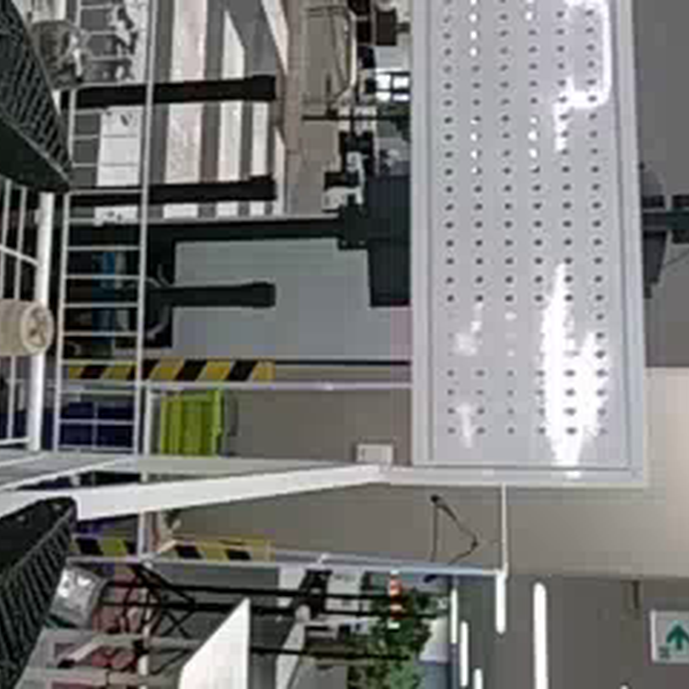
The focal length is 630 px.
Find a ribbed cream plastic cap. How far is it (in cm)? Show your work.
Pixel: (21, 328)
Opposite edges: (20, 302), (20, 354)
Size in the image = 354 - 302 = 52 px
Physical size ≈ 2.8 cm
Distance from the camera = focal length · physical size / size in the image = 630 · 2.8 / 52 = 33.9 cm
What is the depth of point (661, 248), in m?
1.437
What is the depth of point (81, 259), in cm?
238.3
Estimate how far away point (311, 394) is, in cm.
219.2
